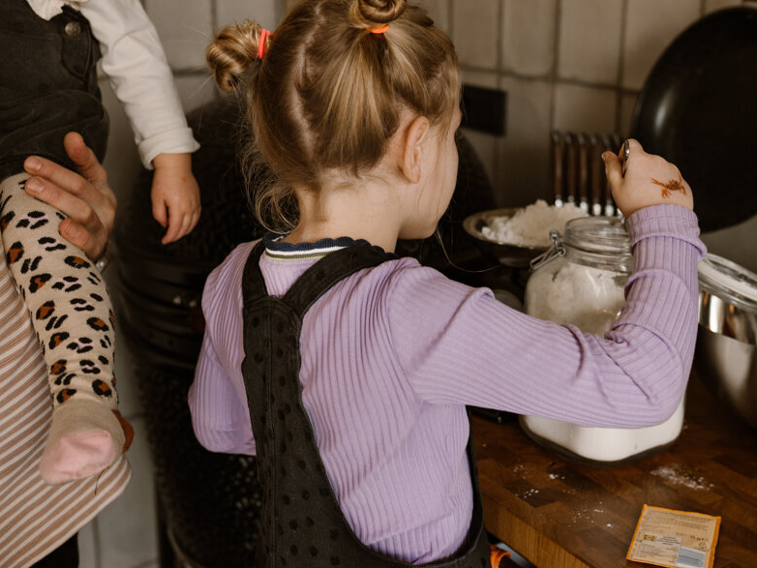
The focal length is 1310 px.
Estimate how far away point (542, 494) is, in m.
1.083
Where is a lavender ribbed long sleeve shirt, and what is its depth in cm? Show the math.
Pixel: (444, 367)
Endpoints: (194, 422), (692, 329)
Size in the image = √((692 − 194)² + (422 − 329)²) = 507 px
Real size ≈ 38.3 cm
Distance from the camera = focal length × real size / size in the image = 1310 × 38.3 / 507 = 99.0 cm
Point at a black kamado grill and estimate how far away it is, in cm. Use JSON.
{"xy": [174, 352], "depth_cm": 143.1}
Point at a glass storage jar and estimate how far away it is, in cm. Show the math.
Pixel: (592, 311)
Endpoints: (576, 219), (606, 463)
Size in the image = √((606 − 576)² + (463 − 219)²) = 246 px
Real size ≈ 21.0 cm
Distance from the camera = focal length × real size / size in the image = 1310 × 21.0 / 246 = 111.8 cm
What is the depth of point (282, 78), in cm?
102.7
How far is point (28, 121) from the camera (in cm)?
118.5
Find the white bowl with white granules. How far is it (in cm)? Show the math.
Pixel: (519, 229)
Endpoints: (476, 239), (587, 215)
Size in the image = √((587 − 476)² + (239 − 215)²) = 114 px
Real size ≈ 10.7 cm
Distance from the camera = focal length × real size / size in the image = 1310 × 10.7 / 114 = 123.0 cm
